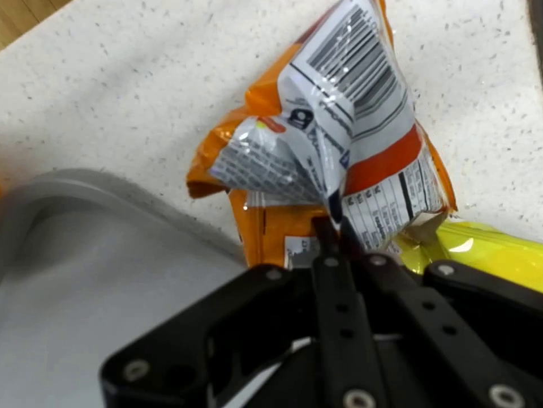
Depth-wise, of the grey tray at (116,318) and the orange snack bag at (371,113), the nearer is the orange snack bag.
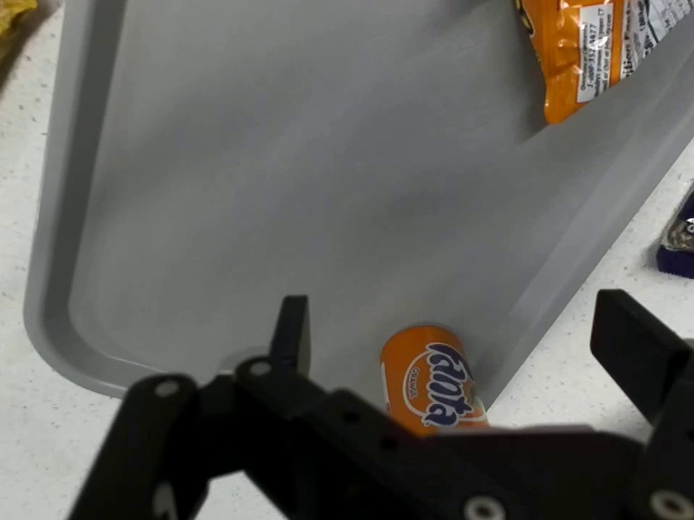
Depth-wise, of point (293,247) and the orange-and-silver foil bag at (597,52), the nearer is the orange-and-silver foil bag at (597,52).
